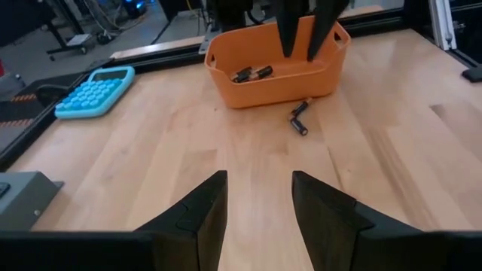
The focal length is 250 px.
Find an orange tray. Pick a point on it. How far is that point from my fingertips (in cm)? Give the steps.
Where the fingertips would meet: at (265, 180), depth ~ 11.0 cm
Orange tray: at (246, 47), depth ~ 42.8 cm
Ahead = object depth - fingertip depth = 42.8 - 11.0 = 31.8 cm
Right of the fingertips ~ -0.4 cm
Down from the fingertips ~ -17.8 cm
Straight-line distance = sqrt(ahead**2 + right**2 + down**2) = sqrt(31.8**2 + (-0.4)**2 + (-17.8)**2) = 36.4 cm
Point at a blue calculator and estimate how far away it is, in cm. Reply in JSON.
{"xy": [91, 100], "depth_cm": 45.3}
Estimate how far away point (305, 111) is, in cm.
35.2
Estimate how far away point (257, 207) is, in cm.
25.2
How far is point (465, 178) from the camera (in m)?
0.23
